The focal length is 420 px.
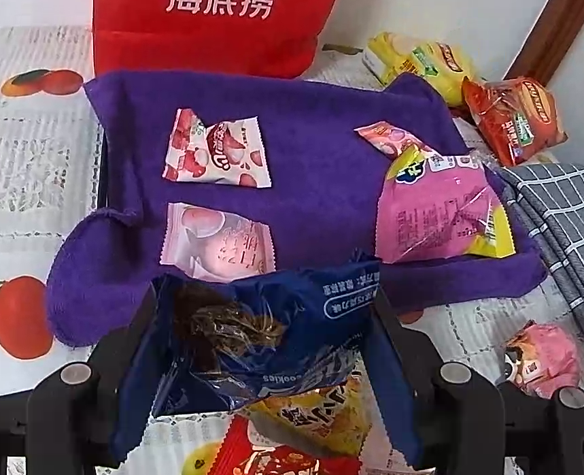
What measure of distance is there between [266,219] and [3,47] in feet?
1.14

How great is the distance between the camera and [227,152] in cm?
31.1

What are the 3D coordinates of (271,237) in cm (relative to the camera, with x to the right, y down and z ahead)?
(-1.4, 0.0, 29.2)

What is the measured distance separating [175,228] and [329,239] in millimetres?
115

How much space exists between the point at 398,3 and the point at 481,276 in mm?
402

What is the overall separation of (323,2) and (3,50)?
0.34 m

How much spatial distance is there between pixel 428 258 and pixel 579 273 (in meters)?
0.17

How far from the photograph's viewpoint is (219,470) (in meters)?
0.19

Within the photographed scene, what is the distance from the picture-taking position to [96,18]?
300 mm

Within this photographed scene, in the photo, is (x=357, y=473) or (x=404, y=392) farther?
(x=357, y=473)

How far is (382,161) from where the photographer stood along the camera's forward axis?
380 millimetres

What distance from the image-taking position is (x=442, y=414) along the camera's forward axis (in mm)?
75

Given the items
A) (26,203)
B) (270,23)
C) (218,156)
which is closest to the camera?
(26,203)

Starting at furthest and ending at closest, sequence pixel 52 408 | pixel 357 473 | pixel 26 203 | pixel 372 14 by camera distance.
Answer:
pixel 372 14
pixel 26 203
pixel 357 473
pixel 52 408

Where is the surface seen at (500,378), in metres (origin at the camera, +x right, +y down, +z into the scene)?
(0.157, 0.110, 0.276)

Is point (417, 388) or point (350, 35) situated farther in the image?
point (350, 35)

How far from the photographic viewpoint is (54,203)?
25.4 centimetres

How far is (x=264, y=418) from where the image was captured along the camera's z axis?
208 mm

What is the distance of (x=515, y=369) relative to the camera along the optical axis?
0.25 metres

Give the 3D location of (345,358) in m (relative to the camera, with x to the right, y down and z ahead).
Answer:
(0.015, 0.034, 0.112)

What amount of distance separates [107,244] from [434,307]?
0.750ft

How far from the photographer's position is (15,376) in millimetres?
184

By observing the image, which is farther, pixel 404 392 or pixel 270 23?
pixel 270 23
